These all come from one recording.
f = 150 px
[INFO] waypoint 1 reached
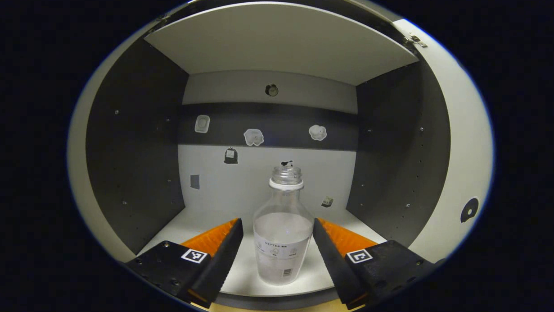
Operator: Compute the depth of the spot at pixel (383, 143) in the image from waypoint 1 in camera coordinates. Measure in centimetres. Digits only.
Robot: 25.9
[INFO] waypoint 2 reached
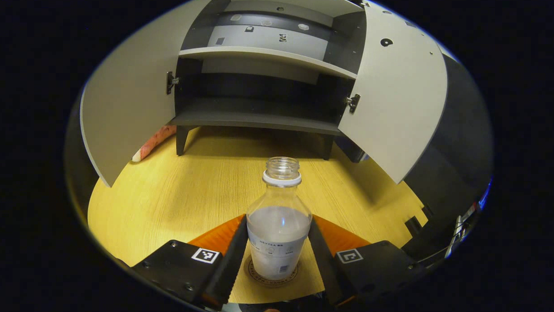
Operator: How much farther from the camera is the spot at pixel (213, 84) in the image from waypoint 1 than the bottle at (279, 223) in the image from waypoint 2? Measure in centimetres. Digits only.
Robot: 20.0
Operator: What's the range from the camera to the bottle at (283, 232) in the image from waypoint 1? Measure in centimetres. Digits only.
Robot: 10.7
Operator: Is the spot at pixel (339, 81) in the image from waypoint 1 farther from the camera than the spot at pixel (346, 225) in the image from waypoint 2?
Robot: Yes.
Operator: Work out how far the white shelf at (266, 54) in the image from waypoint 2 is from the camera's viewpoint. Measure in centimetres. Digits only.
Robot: 24.4
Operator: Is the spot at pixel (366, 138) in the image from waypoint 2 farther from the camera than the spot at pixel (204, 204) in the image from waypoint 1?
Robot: No.
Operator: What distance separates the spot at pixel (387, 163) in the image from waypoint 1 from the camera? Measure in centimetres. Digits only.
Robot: 24.5
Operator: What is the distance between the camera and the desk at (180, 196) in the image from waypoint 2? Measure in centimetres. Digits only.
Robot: 23.0
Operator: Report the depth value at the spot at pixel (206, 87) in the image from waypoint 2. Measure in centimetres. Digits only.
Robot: 45.1
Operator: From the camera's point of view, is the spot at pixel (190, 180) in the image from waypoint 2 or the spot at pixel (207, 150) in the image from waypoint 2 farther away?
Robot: spot at pixel (207, 150) in the image from waypoint 2
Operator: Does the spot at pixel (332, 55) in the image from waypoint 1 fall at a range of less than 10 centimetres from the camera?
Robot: No.
